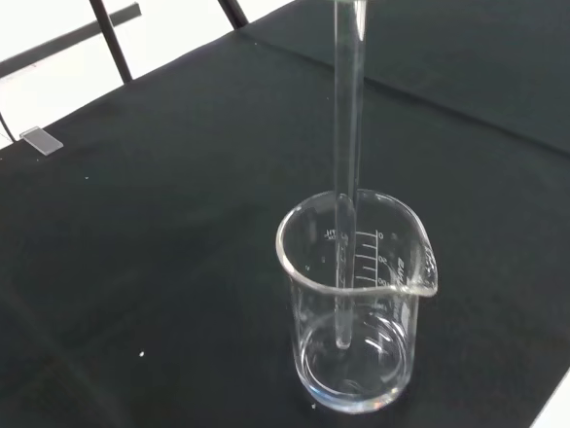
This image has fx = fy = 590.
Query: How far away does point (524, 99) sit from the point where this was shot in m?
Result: approx. 0.506 meters
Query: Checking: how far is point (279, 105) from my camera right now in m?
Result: approx. 0.533 meters
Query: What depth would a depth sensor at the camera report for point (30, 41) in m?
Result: approx. 2.288 meters
